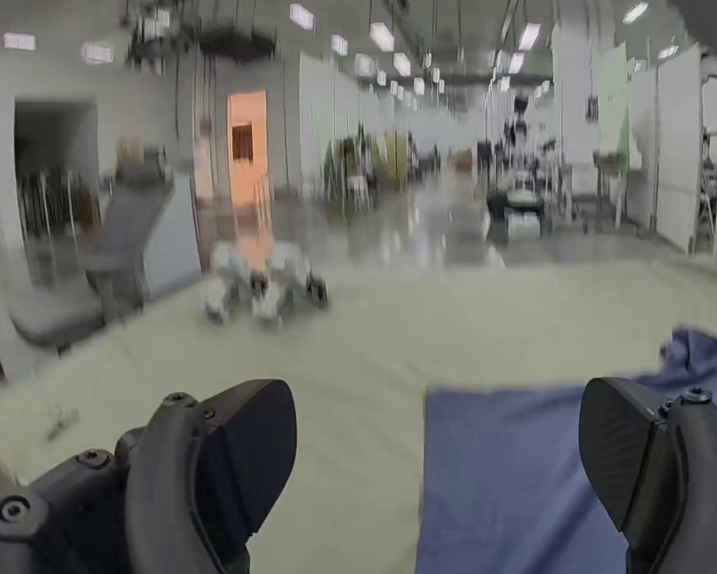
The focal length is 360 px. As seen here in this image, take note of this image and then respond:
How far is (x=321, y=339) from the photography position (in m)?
0.845

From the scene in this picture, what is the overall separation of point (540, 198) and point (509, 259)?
61.34 inches

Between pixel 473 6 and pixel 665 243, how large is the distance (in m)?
7.113

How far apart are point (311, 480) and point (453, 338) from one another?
45.2 cm

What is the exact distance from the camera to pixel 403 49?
6.880 metres

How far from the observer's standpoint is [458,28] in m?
6.590

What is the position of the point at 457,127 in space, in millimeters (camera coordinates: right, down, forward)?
(2148, -3559, 7281)

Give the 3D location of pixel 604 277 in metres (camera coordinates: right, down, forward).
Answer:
(0.772, -0.004, 0.960)

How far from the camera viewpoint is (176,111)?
6702 mm

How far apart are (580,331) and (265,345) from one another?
0.720 metres

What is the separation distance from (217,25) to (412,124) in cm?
476.3

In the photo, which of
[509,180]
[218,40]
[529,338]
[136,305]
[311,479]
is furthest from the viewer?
[218,40]

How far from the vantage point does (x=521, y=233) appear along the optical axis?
133.58 inches

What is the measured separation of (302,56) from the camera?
639.0 cm

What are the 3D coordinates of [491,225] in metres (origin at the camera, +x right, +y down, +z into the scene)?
(1.579, -0.713, 4.035)

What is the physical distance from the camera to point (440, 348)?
0.749 meters

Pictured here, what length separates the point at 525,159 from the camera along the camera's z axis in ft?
12.417

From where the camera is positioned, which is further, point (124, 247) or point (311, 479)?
point (124, 247)

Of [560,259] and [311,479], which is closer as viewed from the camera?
[311,479]

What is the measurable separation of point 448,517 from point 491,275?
0.868m

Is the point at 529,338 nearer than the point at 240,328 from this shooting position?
Yes

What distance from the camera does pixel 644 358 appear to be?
1.817 ft

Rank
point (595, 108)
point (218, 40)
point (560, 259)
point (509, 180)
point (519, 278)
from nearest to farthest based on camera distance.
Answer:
point (519, 278) < point (560, 259) < point (509, 180) < point (595, 108) < point (218, 40)
